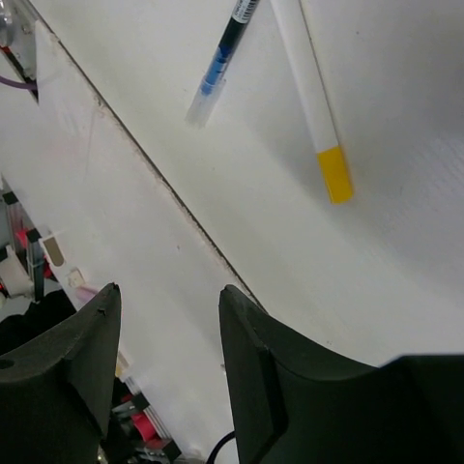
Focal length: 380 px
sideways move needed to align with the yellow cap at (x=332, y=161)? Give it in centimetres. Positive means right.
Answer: 8.7
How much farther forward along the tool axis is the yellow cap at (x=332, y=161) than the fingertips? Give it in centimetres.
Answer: 8.2
